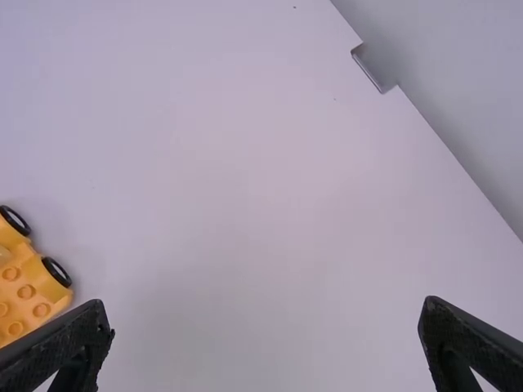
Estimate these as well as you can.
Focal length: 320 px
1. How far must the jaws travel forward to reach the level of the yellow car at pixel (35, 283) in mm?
95
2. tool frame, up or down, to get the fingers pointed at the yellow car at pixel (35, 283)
down
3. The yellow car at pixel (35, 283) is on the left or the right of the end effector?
left
